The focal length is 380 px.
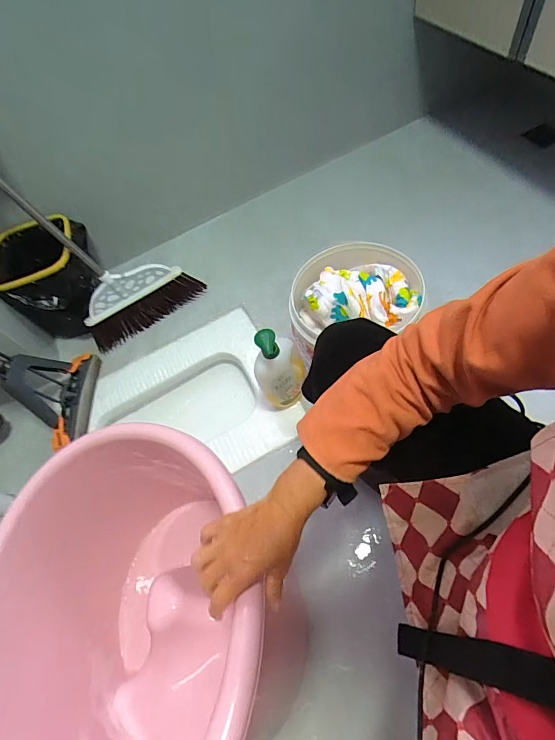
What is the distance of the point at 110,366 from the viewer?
117.4 cm

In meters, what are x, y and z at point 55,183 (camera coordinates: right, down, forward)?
(-0.634, -0.534, 1.094)

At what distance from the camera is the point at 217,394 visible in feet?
3.815

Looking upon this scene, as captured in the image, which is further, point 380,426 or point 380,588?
point 380,588

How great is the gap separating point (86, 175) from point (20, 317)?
1.393 feet

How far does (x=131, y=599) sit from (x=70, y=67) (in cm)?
100.1

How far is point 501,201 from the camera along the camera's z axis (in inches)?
53.17

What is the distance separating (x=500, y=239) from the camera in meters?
1.422

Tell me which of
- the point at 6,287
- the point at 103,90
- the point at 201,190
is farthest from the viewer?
the point at 201,190

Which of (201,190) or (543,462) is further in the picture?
(201,190)

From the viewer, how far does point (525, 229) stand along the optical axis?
4.617 feet

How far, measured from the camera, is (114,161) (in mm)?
952

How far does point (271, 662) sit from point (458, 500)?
0.485 meters

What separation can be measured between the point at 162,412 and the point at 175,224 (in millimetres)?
669

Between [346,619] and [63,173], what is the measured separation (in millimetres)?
1272

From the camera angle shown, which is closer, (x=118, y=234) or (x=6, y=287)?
(x=6, y=287)

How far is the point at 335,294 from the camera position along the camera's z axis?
2.503 ft

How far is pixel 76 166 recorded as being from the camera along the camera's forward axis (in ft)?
3.294

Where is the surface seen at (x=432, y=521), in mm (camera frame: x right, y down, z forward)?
(182, 178, 450)

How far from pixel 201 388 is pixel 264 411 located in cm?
27.9

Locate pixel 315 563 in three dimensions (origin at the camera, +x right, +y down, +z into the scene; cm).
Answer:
(7.7, 39.3, 77.7)

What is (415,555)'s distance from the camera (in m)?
0.475

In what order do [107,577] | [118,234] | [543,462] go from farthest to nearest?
1. [118,234]
2. [107,577]
3. [543,462]
